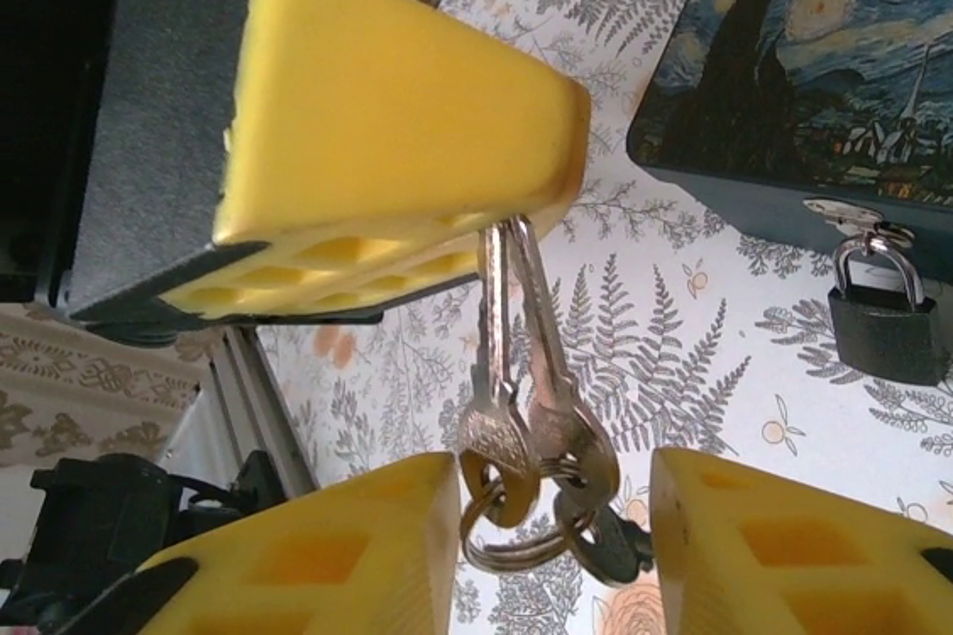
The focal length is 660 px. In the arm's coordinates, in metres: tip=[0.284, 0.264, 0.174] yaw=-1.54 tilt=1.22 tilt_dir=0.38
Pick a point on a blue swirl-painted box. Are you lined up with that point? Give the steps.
Blue swirl-painted box: pixel (897, 26)
Where the gripper would land if lowered vertically: (555, 480)
Gap right in the image: about 0.059 m
Gap up in the image: about 0.125 m
Image right, in the arm's axes = (cos(yaw), sin(yaw)) = (cos(-1.54), sin(-1.54)) = (0.031, -1.000)
Image up, in the arm's axes = (-sin(yaw), cos(yaw)) = (1.000, 0.031)
Move = gap right * image right + gap up * image up = 0.059 * (0.031, -1.000) + 0.125 * (1.000, 0.031) = (0.127, -0.055) m
New position = tip + move = (0.284, 0.264) + (0.127, -0.055) = (0.411, 0.209) m
Distance to move = sqrt(0.127^2 + (-0.055)^2) = 0.138 m
Lined up (within 0.02 m)? 0.138 >= 0.02, so no
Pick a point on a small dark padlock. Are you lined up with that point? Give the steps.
Small dark padlock: pixel (884, 322)
Where the gripper would land if lowered vertically: (555, 480)
Gap right in the image: about 0.017 m
Gap up in the image: about 0.068 m
Image right, in the arm's axes = (cos(yaw), sin(yaw)) = (cos(-1.54), sin(-1.54)) = (0.031, -1.000)
Image up, in the arm's axes = (-sin(yaw), cos(yaw)) = (1.000, 0.031)
Move = gap right * image right + gap up * image up = 0.017 * (0.031, -1.000) + 0.068 * (1.000, 0.031) = (0.069, -0.015) m
New position = tip + move = (0.284, 0.264) + (0.069, -0.015) = (0.353, 0.249) m
Distance to move = sqrt(0.069^2 + (-0.015)^2) = 0.071 m
Lined up (within 0.02 m)? 0.071 >= 0.02, so no
